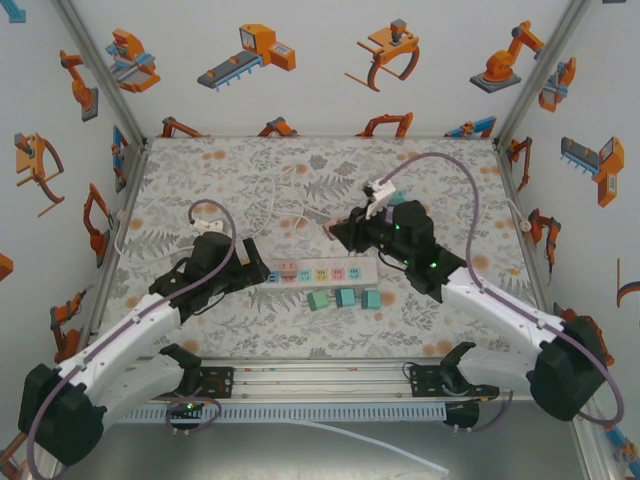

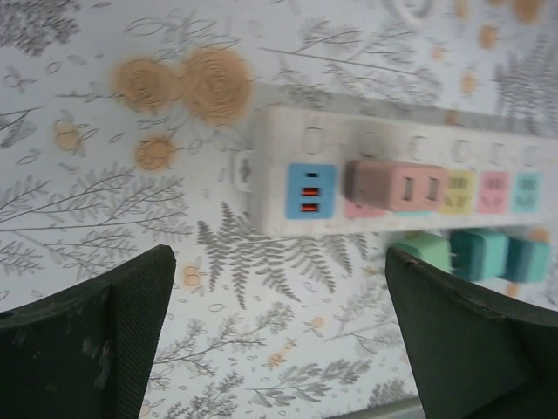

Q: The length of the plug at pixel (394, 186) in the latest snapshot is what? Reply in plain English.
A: From one end to the other, the plug at pixel (394, 186) in the latest snapshot is roughly 60mm.
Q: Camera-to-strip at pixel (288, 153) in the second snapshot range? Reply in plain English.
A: The z-distance from the camera to the strip at pixel (288, 153) in the second snapshot is 203mm.
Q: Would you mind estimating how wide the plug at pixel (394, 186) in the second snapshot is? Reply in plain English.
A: The plug at pixel (394, 186) in the second snapshot measures 26mm across.
